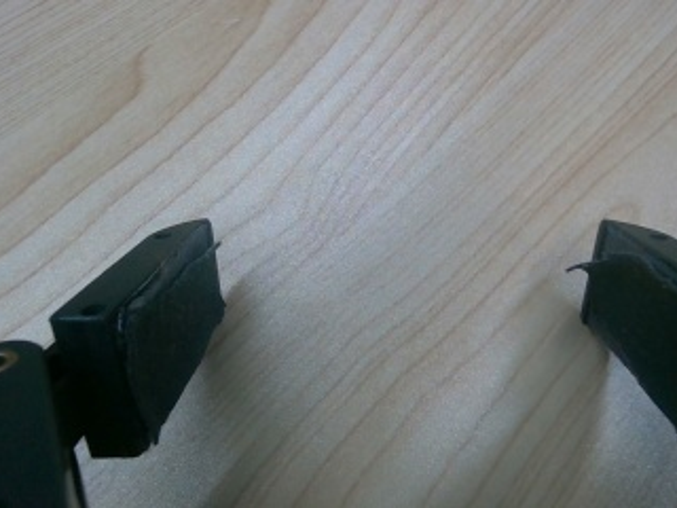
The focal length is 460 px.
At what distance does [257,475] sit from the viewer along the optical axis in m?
0.091

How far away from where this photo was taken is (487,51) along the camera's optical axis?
0.439ft

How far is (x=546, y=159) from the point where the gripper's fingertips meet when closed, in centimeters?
4.6

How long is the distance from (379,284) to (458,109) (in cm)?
5.7

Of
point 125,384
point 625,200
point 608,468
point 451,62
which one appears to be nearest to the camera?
point 125,384

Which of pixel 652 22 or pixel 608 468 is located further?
pixel 652 22

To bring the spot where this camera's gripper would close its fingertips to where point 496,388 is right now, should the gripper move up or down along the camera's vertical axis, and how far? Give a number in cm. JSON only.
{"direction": "down", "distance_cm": 2.6}

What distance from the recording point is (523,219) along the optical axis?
11.0 centimetres

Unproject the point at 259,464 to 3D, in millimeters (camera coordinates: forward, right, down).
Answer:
(91, -16, 42)

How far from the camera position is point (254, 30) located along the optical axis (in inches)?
5.62

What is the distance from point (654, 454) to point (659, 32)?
12.3cm

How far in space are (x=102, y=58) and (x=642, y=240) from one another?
0.492 ft

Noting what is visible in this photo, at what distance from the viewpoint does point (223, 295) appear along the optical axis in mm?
107

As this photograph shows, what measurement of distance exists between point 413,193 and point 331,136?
0.028 metres

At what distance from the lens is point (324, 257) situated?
109 mm

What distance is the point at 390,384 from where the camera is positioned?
96mm

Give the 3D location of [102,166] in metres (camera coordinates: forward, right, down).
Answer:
(0.124, -0.062, -0.023)

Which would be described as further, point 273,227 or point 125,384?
point 273,227

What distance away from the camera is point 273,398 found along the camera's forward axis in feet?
0.316

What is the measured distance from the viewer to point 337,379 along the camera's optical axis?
0.318 feet

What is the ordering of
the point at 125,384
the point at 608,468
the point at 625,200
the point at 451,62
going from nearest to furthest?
1. the point at 125,384
2. the point at 608,468
3. the point at 625,200
4. the point at 451,62

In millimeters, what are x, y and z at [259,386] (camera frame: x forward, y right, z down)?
(98, -17, 28)

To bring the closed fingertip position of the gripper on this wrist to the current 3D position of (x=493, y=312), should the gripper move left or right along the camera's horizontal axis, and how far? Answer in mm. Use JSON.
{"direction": "right", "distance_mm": 18}

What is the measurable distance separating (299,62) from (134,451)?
0.110 m

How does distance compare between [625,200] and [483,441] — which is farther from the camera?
[625,200]

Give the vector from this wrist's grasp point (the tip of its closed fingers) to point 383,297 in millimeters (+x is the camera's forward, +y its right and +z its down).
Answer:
(-7, -7, 8)

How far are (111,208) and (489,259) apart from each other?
0.094 meters
